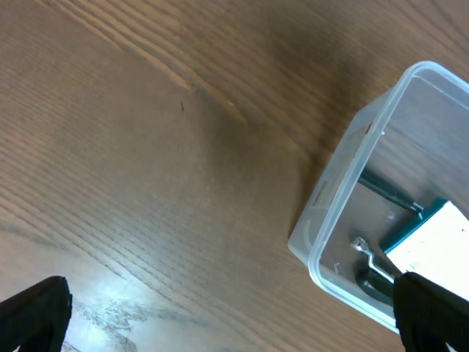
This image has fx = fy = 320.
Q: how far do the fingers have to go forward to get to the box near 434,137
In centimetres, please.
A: 26 centimetres
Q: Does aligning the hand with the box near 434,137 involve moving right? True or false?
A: true
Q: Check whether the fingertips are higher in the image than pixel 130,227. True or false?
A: false
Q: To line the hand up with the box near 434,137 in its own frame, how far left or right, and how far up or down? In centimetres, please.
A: 21 centimetres to the right / 4 centimetres down
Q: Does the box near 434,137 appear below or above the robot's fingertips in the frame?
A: above
